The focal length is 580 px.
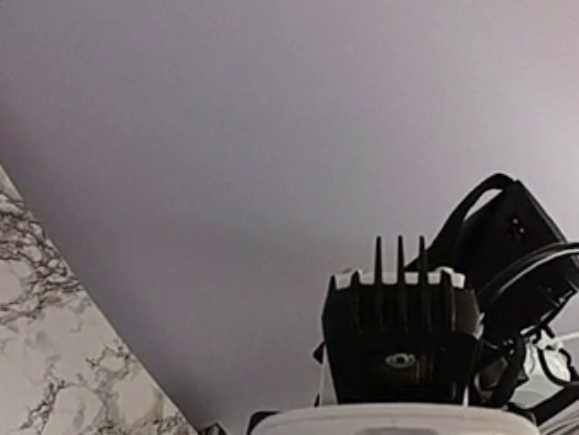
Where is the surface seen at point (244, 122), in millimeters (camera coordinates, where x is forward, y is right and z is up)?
(714, -56, 117)

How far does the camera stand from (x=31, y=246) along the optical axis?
0.676m

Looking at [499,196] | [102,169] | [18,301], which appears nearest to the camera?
[499,196]

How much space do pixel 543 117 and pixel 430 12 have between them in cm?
19.5

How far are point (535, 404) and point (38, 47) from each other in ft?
2.382

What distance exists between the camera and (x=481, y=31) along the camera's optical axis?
0.669 metres

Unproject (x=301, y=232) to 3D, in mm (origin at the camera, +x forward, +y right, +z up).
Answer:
(733, 15, -20)

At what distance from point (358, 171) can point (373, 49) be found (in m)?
0.152

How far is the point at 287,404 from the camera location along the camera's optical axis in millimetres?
780

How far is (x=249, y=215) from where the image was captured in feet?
2.410

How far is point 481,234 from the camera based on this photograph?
0.230 m

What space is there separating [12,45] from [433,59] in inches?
21.95

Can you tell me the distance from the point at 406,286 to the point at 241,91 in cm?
61.2

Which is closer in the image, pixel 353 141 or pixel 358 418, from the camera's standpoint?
pixel 358 418

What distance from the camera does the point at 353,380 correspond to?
0.142m

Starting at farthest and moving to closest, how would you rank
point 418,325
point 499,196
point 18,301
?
point 18,301 → point 499,196 → point 418,325

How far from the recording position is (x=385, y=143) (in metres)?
0.705

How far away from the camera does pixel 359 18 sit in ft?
2.229

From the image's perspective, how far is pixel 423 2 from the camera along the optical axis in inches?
26.35

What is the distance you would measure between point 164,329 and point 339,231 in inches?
10.77

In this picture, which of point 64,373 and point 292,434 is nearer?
point 292,434

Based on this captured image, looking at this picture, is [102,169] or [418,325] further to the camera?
[102,169]

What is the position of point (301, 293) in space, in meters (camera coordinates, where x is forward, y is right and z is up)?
(0.747, 0.015, -0.098)
